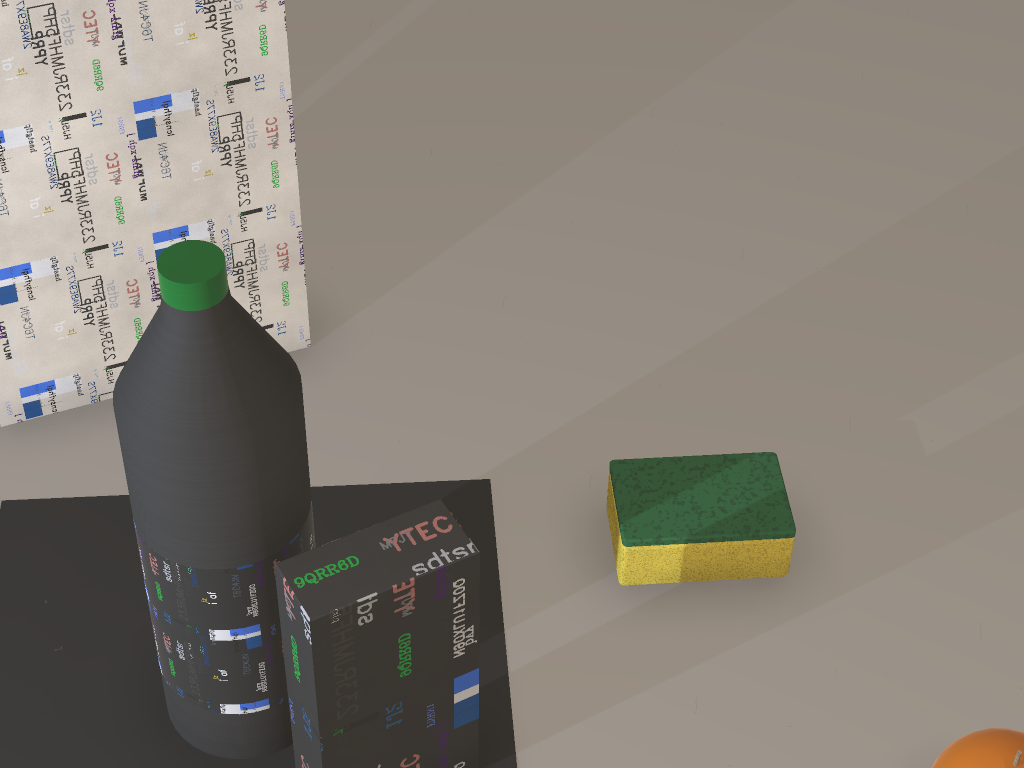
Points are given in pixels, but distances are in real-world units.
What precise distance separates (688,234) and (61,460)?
463mm

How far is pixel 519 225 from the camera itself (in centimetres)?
135.7

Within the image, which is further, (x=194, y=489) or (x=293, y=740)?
(x=293, y=740)

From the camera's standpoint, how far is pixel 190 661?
974 millimetres

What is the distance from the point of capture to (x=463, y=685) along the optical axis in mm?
964

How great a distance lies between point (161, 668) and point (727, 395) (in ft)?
1.375

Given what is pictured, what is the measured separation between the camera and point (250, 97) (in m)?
1.112

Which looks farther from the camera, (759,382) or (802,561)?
(759,382)

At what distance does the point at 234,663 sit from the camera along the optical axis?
38.13 inches

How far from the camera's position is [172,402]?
85.9cm

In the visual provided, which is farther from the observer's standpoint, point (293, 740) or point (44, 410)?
point (44, 410)

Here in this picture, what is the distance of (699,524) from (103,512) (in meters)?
0.358

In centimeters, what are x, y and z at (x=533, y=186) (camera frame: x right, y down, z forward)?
(1.6, -14.3, 138.9)

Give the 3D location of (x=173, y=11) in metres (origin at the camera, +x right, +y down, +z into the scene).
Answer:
(-0.187, -0.205, 1.054)

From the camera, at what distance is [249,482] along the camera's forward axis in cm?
88.4

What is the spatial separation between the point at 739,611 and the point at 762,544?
0.136 ft

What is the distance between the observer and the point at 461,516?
1.155 meters

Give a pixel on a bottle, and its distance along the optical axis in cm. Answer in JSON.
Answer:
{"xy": [215, 501], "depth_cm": 88.5}
